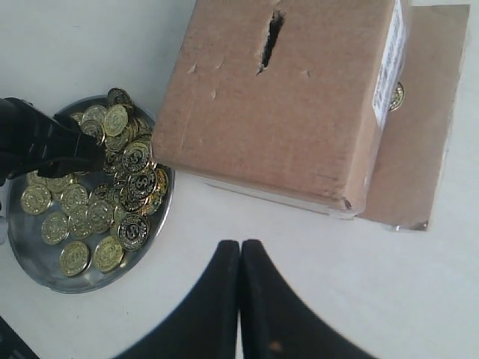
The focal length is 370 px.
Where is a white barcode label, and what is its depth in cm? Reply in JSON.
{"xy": [397, 34], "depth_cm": 24.0}
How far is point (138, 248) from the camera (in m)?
0.339
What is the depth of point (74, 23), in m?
0.471
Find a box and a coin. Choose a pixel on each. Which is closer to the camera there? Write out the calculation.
Box: at (273, 112), depth ≈ 22.3 cm
Coin: at (73, 261), depth ≈ 36.0 cm
Comparison: 22.3 < 36.0
Answer: box
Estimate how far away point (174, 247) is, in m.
0.347
